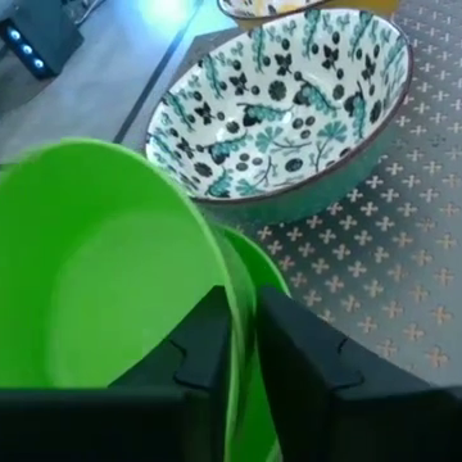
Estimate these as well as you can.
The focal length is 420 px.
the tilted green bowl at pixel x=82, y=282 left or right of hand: Left.
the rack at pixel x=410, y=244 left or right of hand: Right.
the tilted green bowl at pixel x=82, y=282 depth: 148 millimetres.
